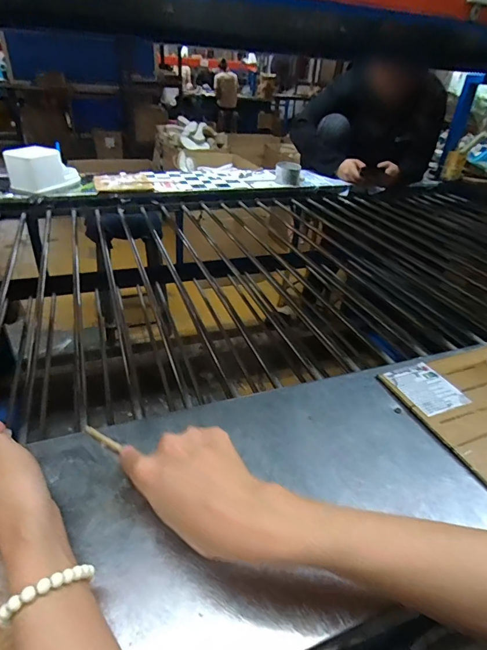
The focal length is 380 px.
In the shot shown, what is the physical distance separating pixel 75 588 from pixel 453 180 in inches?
72.86

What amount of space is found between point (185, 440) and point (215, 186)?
1.143 metres

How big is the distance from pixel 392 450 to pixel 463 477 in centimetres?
6.8

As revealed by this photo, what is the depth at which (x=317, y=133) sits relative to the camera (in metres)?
1.512

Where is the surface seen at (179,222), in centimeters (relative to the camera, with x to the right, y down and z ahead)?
(-21.0, -33.5, 125.5)

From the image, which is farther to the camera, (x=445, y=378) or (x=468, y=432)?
(x=445, y=378)

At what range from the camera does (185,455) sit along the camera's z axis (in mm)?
283

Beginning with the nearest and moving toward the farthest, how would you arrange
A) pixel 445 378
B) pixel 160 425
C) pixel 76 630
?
pixel 76 630
pixel 160 425
pixel 445 378

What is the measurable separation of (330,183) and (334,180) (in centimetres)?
2.9

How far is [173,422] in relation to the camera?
415 mm

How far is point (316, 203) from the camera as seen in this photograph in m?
1.339

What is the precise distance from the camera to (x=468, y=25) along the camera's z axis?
340 millimetres

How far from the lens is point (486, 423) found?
0.429 m

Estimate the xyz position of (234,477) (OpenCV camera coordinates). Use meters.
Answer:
(-0.006, 0.107, 0.269)

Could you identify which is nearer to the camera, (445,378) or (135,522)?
(135,522)

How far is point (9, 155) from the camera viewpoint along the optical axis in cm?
105.6

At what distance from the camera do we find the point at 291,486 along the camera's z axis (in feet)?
1.178

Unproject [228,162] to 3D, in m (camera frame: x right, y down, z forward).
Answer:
(-0.106, -1.124, 2.647)

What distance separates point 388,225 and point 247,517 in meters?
1.169

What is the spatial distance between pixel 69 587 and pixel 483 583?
24.9cm

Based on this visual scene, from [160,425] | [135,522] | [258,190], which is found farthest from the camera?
[258,190]

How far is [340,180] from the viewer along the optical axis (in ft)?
4.780
